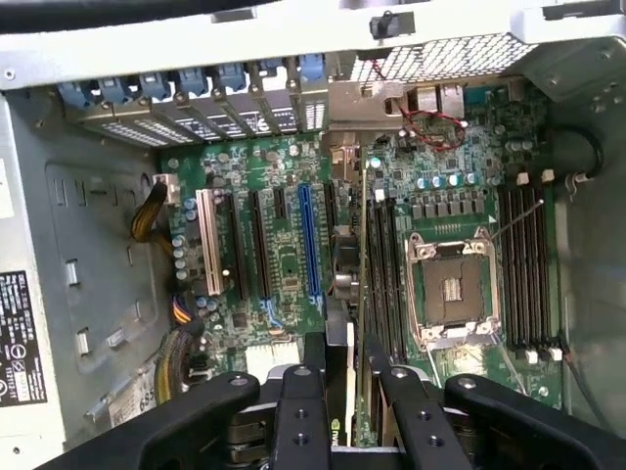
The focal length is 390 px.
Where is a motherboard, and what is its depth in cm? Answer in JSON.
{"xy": [460, 283], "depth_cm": 32.4}
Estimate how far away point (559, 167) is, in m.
0.309
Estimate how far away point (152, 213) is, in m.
0.256
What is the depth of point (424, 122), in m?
0.313
